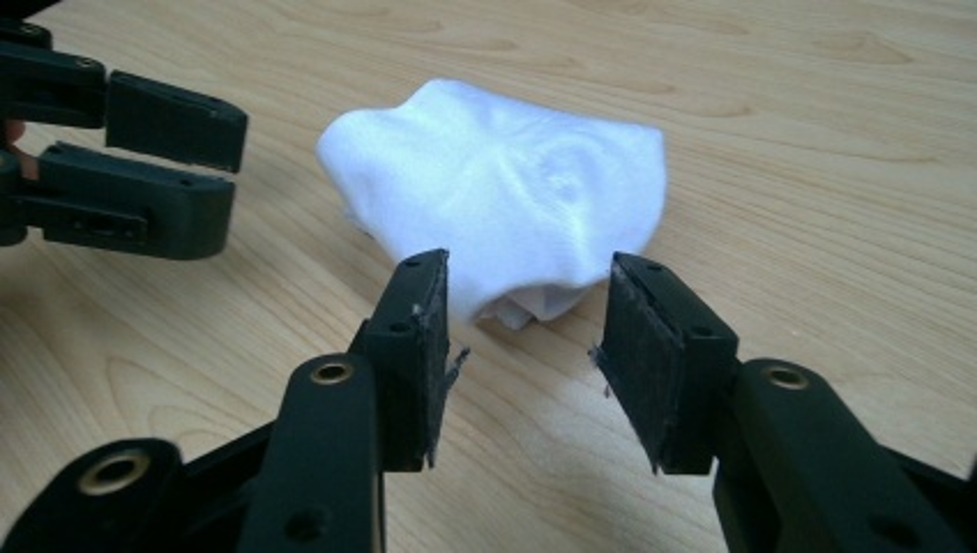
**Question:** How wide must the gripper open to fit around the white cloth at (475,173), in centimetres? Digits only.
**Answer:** 10.1

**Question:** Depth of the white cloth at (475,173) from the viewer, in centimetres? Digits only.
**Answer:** 14.1

